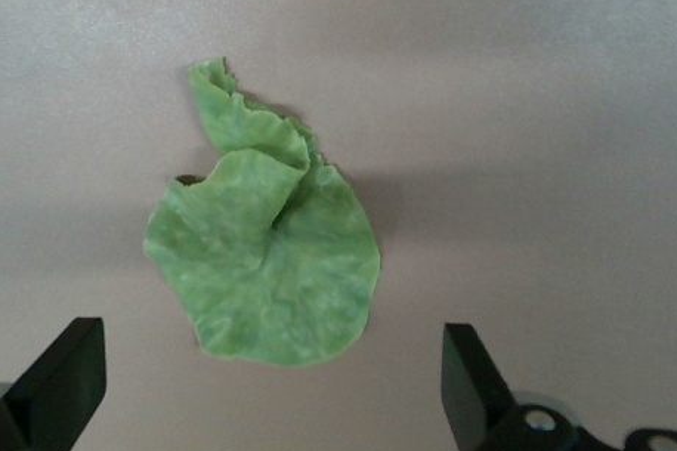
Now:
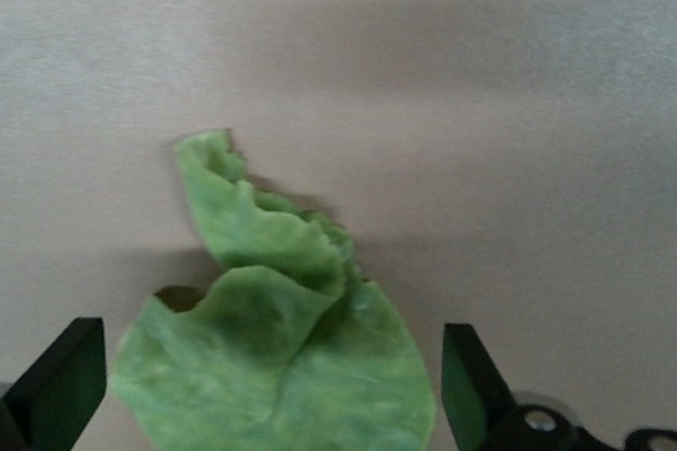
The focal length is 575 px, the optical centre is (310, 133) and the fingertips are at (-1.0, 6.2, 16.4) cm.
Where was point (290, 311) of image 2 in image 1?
[271, 181]
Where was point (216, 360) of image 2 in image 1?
[220, 224]
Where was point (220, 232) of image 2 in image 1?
[221, 131]
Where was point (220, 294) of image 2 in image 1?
[222, 170]
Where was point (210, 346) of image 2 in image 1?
[215, 214]
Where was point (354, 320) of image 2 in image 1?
[318, 192]
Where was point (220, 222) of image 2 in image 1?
[221, 124]
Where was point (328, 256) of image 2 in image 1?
[299, 145]
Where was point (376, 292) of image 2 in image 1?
[334, 172]
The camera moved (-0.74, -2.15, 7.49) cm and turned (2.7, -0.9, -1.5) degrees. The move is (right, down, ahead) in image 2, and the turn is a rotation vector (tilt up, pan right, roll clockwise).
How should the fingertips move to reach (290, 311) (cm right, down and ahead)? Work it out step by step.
Same point in image 1: (271, 181)
Lens distortion: small
With the camera's turn undone = (271, 181) rotated by (-2.7, 0.9, 1.5) degrees = (278, 207)
Parallax in y = 207 - 311 = -104 px
Pixels from centre = 207 - 133 = 74 px
Depth = (focal length * move down - pixels from centre * move ahead) / parallax = (575 * (-2.15) - 74 * 7.49) / (-104) = (-1236.25 - 554.26) / (-104) = -1790.51 / (-104) = 17.2 cm
Right of the camera = (x - centre x) * depth / focal length = (290 - 310) * 17.2 / 575 = -0.6 cm
Down from the camera = (y - centre y) * depth / focal length = (311 - 133) * 17.2 / 575 = 5.3 cm
Offset = (right, down, depth) - fingertips = (-0.6, 5.3, 17.2) - (-1.0, 6.2, 16.4) = (0.4, -0.9, 0.8) cm
Between the fingers? maybe
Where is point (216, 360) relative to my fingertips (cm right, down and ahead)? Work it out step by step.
Same point in image 1: (220, 224)
Lens distortion: small
With the camera's turn undone = (220, 224) rotated by (-2.7, 0.9, 1.5) degrees = (226, 249)
Parallax in y = 249 - 360 = -111 px
Pixels from centre = 249 - 133 = 116 px
Depth = (focal length * move down - pixels from centre * move ahead) / parallax = (575 * (-2.15) - 116 * 7.49) / (-111) = (-1236.25 - 868.84) / (-111) = -2105.09 / (-111) = 19.0 cm
Right of the camera = (x - centre x) * depth / focal length = (216 - 310) * 19.0 / 575 = -3.1 cm
Down from the camera = (y - centre y) * depth / focal length = (360 - 133) * 19.0 / 575 = 7.5 cm
Offset = (right, down, depth) - fingertips = (-3.1, 7.5, 19.0) - (-1.0, 6.2, 16.4) = (-2.1, 1.3, 2.6) cm
Between the fingers? no
